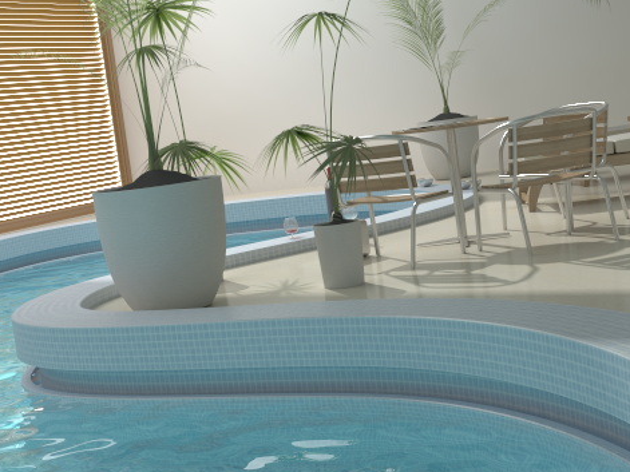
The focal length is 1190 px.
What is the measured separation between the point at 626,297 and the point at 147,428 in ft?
6.49

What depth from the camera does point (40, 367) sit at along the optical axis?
18.2 feet

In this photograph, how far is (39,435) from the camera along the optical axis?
15.7ft

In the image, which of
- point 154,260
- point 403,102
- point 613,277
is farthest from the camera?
point 403,102

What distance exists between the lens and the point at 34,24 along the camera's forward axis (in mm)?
14811

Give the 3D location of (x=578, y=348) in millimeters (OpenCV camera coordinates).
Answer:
(822, 352, 3762)

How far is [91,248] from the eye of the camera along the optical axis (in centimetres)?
1255

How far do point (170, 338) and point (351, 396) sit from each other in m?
0.85

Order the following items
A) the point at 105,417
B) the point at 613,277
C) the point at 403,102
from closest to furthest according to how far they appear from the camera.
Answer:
the point at 105,417
the point at 613,277
the point at 403,102

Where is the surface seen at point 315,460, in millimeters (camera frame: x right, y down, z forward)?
(-1, 752, 3972)

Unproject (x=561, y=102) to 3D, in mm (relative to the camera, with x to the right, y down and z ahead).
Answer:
(2727, -1486, 13371)

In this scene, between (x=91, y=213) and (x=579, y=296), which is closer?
(x=579, y=296)

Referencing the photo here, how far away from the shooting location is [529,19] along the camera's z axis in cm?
1338

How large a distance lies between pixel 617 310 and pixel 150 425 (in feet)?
6.13

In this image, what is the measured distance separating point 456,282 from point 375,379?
107cm

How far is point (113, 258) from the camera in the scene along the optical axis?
5.80m

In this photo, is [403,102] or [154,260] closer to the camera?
[154,260]

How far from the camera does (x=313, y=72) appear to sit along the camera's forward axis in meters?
14.6

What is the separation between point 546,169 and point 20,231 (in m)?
7.26

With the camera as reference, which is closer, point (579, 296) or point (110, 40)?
point (579, 296)

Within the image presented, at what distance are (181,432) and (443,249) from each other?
2.89m

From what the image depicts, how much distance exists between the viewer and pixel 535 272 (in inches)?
227

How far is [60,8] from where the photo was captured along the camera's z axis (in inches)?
603
